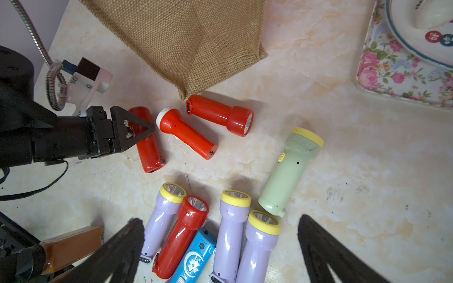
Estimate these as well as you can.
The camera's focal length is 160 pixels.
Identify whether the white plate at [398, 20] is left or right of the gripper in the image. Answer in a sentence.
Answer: Measured against the claw, the white plate at [398, 20] lies right.
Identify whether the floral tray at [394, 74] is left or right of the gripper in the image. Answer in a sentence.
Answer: Measured against the claw, the floral tray at [394, 74] lies right.
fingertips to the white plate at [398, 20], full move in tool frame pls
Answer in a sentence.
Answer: The TCP reaches the white plate at [398, 20] after a tool-frame translation of 26.8 centimetres right, 12.7 centimetres up and 22.7 centimetres forward.
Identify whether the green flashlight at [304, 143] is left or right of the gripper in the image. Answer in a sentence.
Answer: Measured against the claw, the green flashlight at [304, 143] lies right.
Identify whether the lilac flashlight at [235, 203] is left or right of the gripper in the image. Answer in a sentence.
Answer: Measured against the claw, the lilac flashlight at [235, 203] lies right.
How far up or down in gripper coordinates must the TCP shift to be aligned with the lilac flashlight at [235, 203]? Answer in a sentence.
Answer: The TCP, moving up or down in the tool frame to center on the lilac flashlight at [235, 203], needs to go 9.7 centimetres down.
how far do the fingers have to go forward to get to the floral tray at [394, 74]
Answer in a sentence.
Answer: Along the gripper's pointing direction, the floral tray at [394, 74] lies ahead of the fingertips by 19.5 centimetres.
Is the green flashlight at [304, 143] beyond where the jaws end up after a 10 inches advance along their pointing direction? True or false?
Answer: false
